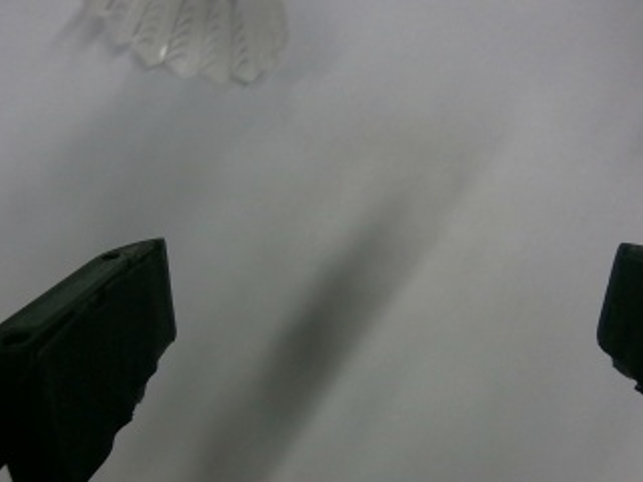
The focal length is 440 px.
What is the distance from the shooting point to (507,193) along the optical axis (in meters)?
0.17

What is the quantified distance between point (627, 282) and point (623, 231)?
118mm

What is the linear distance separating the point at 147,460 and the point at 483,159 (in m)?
0.17

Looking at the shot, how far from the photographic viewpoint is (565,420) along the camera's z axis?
0.569 feet

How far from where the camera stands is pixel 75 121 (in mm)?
157

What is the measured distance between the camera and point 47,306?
0.221 ft

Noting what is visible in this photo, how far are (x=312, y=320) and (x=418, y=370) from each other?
46mm

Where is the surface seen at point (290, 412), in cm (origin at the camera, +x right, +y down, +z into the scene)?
(-1.2, 6.5, 16.4)

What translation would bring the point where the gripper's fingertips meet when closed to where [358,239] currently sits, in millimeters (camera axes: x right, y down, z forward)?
(-2, -7, 54)

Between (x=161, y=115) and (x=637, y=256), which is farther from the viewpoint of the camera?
(x=161, y=115)

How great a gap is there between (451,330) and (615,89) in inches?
4.78

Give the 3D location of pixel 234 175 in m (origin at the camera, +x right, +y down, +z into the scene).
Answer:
(-0.032, -0.024, 0.162)

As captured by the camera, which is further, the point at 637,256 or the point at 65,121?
the point at 65,121

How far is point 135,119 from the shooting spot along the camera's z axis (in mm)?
159

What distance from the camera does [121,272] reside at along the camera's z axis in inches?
3.11

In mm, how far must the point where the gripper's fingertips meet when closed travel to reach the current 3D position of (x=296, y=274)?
58

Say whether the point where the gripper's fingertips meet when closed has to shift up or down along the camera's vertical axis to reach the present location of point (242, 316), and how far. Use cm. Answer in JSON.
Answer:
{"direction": "down", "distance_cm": 2.1}

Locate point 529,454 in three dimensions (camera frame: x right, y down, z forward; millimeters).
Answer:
(85, 87, 172)

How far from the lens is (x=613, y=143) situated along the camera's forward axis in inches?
6.83

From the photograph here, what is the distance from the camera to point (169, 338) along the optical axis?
9.5 centimetres

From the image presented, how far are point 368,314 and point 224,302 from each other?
2.14 inches

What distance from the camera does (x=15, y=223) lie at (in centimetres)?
15.6

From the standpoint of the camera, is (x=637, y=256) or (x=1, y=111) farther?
(x=1, y=111)

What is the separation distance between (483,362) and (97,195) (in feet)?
0.52

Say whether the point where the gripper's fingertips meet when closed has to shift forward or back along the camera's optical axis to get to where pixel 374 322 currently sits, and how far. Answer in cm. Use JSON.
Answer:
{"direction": "forward", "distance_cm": 5.5}
